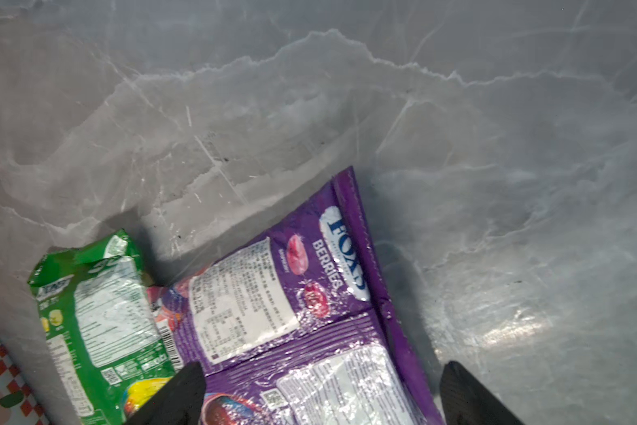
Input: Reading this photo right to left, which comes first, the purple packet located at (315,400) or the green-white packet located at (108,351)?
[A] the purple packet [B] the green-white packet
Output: A
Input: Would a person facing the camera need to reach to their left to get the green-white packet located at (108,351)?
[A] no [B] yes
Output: A
